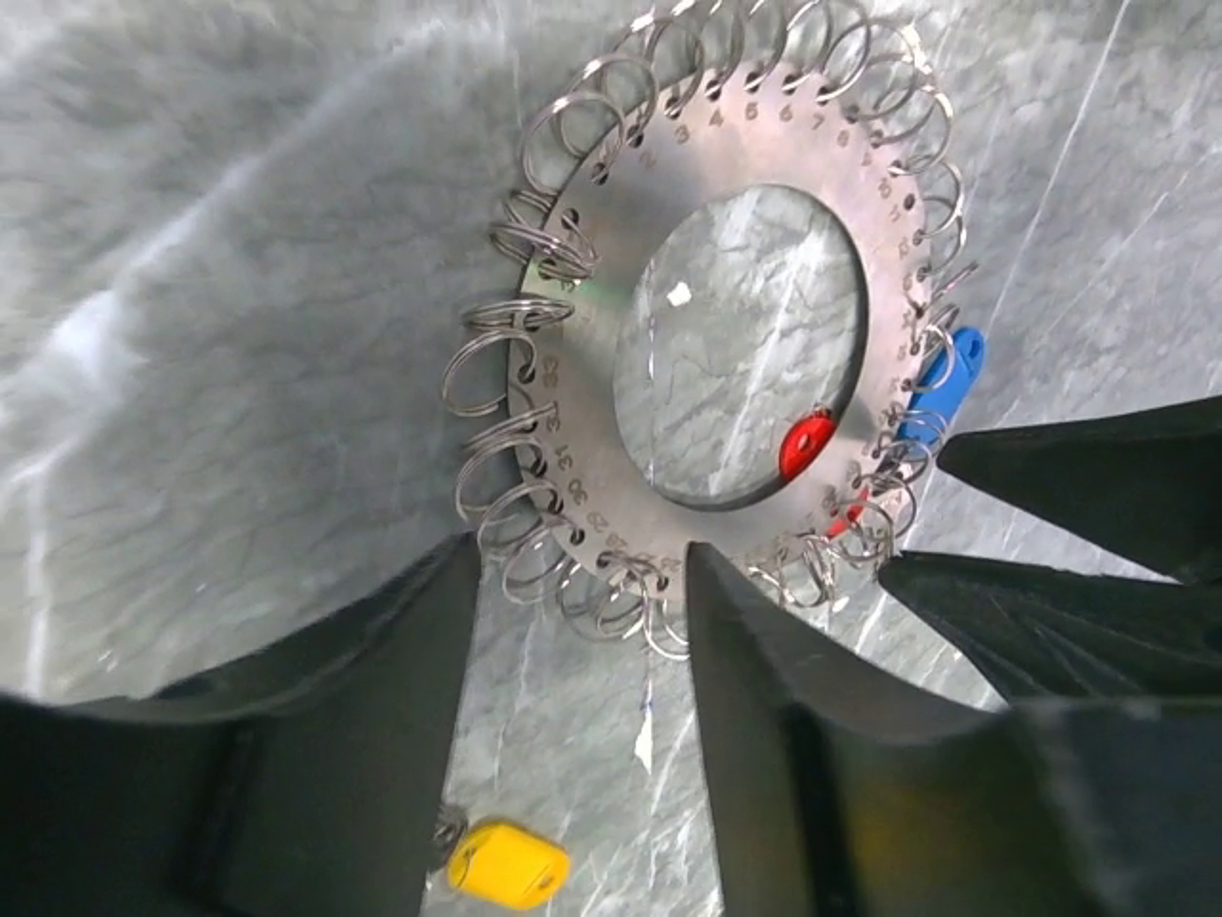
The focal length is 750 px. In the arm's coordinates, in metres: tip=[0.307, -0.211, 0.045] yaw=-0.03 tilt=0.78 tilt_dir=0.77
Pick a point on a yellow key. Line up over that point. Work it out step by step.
Yellow key: at (506, 866)
Going straight down, the gripper lands at: (504, 497)
Gap right in the image ≈ -0.004 m
Gap up in the image ≈ -0.115 m
Image right, in the arm's axes = (cos(yaw), sin(yaw)) = (cos(-0.03), sin(-0.03)) = (1.000, -0.030)
Image up, in the arm's axes = (-sin(yaw), cos(yaw)) = (0.030, 1.000)
Move = gap right × image right + gap up × image up = -0.004 × (1.000, -0.030) + (-0.115) × (0.030, 1.000) = (-0.007, -0.115) m
Target = tip + move = (0.307, -0.211) + (-0.007, -0.115) = (0.300, -0.326) m
Distance to move = √((-0.007)² + (-0.115)²) = 0.115 m
Already lined up (within 0.02 m)? 0.115 ≥ 0.02, so no
